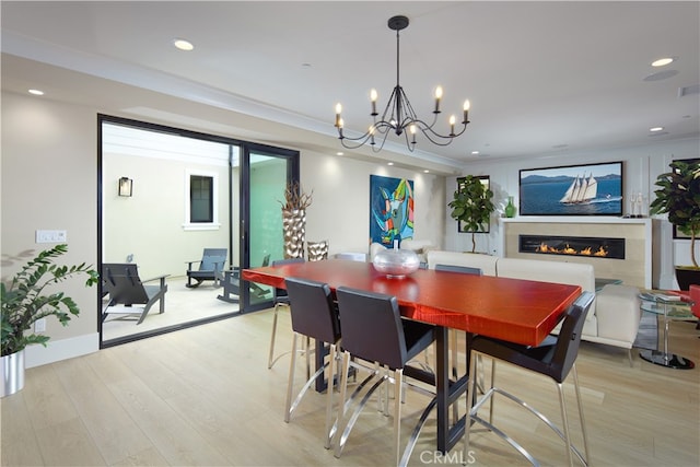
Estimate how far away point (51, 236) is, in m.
3.18
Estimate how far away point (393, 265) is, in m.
2.35
